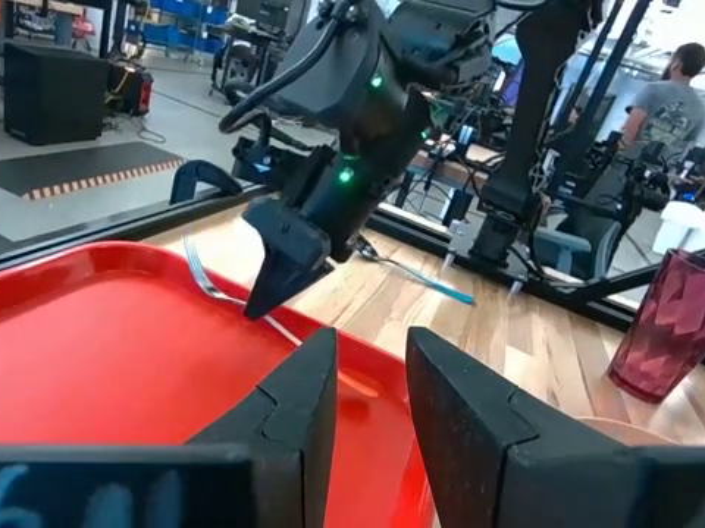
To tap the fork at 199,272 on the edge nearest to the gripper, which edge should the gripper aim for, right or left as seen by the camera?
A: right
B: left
A
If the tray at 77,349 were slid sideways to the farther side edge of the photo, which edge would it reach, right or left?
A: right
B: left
A
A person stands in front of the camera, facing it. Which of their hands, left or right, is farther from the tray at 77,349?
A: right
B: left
B
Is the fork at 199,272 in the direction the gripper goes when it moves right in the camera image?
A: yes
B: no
B
